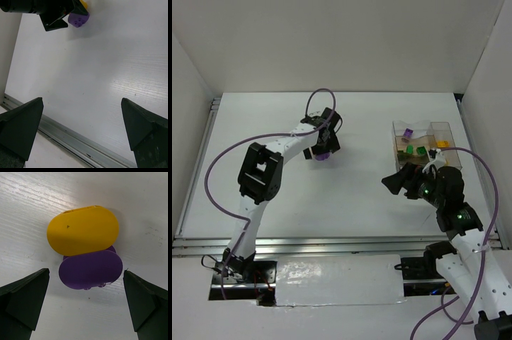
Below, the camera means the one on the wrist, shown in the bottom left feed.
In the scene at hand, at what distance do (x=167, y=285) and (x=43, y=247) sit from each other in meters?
0.167

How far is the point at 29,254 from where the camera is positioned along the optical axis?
163mm

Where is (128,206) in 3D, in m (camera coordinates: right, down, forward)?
(0.046, -0.052, 0.142)

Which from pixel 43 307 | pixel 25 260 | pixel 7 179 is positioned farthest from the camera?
pixel 43 307

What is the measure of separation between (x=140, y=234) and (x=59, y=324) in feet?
0.552

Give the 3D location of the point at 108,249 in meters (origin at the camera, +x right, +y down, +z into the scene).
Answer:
(0.024, -0.006, 0.133)

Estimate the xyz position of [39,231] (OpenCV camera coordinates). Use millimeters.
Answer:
(-49, -27, 153)

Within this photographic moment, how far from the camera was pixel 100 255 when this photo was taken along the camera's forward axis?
0.129 meters

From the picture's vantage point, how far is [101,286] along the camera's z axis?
0.146 metres

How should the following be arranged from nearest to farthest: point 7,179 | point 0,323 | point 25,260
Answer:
point 0,323
point 7,179
point 25,260

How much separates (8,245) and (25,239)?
0.84 inches

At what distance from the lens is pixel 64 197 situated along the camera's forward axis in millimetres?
140

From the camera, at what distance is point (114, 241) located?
0.124 meters

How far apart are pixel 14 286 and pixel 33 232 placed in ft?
0.248

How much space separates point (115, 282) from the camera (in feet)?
0.578

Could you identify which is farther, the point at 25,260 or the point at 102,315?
the point at 102,315

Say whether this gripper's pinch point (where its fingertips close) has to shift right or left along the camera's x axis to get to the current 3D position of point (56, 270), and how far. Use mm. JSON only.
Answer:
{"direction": "left", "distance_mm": 35}

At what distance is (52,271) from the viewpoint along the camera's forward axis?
0.559 ft

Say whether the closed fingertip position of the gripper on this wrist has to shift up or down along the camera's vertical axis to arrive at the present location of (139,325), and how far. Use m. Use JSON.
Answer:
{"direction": "down", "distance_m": 0.032}

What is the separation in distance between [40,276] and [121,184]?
0.119 metres

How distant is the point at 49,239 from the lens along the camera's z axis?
0.407 ft

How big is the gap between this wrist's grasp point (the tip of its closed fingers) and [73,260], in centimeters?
2.6

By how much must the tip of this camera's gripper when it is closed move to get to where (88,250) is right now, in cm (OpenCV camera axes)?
(0.2, -2.3, -2.2)

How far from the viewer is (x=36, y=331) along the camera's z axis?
209 millimetres

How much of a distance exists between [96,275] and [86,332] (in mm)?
123

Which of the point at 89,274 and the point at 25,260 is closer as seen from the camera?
the point at 89,274

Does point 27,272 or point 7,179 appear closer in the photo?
point 7,179
